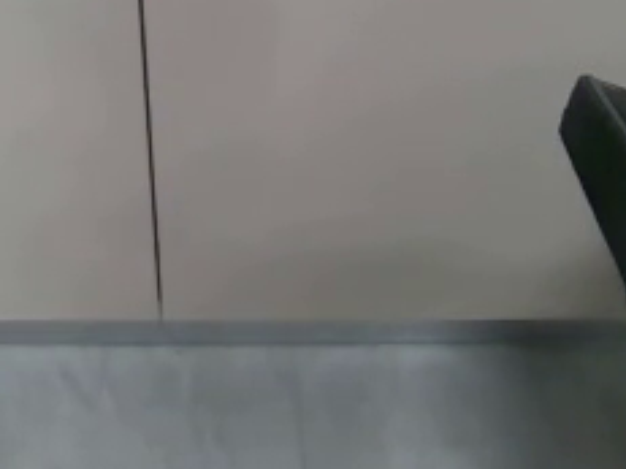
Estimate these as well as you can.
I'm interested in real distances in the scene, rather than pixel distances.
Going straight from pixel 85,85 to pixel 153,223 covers 6 in.
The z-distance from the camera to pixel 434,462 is 34 in.
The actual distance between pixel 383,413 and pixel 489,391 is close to 4 in.
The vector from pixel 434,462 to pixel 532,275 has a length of 8 in.
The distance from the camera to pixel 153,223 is 27 in.
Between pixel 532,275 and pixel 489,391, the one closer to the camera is pixel 532,275.
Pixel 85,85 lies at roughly 23 in from the camera.
